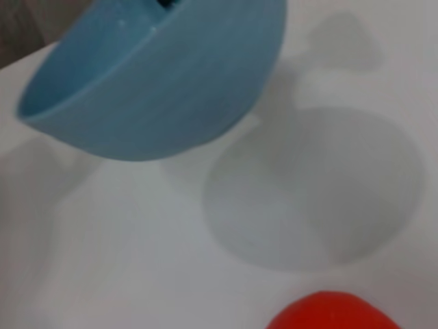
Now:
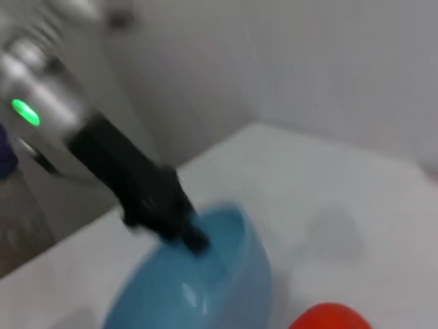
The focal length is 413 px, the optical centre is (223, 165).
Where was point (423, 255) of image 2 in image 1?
out of view
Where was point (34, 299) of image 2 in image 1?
[9, 110]
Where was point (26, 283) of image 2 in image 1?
[0, 88]
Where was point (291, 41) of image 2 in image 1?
out of view
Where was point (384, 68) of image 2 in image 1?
out of view
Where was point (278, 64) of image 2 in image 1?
out of view
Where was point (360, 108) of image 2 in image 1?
out of view
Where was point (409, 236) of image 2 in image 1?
out of view
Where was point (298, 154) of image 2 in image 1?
out of view
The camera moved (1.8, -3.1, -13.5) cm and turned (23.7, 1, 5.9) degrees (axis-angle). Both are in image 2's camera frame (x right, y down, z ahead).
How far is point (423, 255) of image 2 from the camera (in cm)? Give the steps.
Match in image 1: out of view, so can't triangulate
Estimated depth ≈ 41.6 cm
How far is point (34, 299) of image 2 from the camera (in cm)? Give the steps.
Match in image 1: (9, 110)
Lens distortion: small
With the camera's turn undone = (9, 110) rotated by (-23.7, -1, -5.9) degrees = (-5, 309)
Parallax in x = -5 − 34 = -39 px
Pixels from centre = -5 − 223 = -228 px
Depth = (focal length × move right − pixels from centre × move ahead) / parallax = (413 × 1.8 − (-228) × (-13.5)) / (-39) = (743.4 − 3078) / (-39) = -2334.6 / (-39) = 59.9 cm
